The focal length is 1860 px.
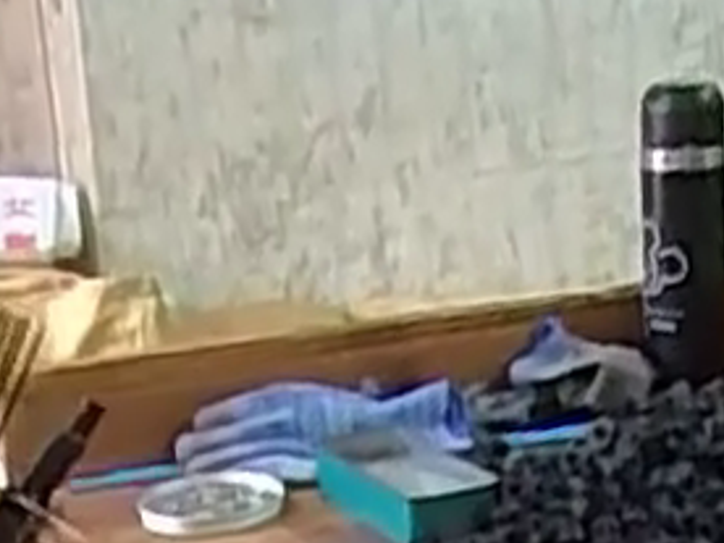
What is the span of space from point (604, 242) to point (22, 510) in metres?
2.004

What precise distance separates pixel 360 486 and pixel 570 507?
18.7 centimetres

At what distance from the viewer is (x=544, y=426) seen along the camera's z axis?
1290 millimetres

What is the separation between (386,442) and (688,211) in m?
0.275

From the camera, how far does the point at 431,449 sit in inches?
48.62

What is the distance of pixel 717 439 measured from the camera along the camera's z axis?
105.7cm

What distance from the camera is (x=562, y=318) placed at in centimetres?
133.0

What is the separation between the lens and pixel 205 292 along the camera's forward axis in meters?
2.921

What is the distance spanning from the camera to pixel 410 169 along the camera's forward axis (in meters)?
2.963

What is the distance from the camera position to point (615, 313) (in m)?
1.353

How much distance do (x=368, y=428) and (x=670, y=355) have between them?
0.776ft

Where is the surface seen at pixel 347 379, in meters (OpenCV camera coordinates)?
(-0.010, 0.075, 1.293)

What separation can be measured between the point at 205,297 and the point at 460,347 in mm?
1659

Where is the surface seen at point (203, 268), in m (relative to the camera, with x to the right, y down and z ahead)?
(-0.239, -0.003, 2.862)

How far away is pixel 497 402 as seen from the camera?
130.9cm

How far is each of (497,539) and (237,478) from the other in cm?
24.1

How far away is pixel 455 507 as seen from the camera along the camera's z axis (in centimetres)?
108.8

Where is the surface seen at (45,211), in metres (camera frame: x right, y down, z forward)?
(-0.443, -0.084, 2.682)
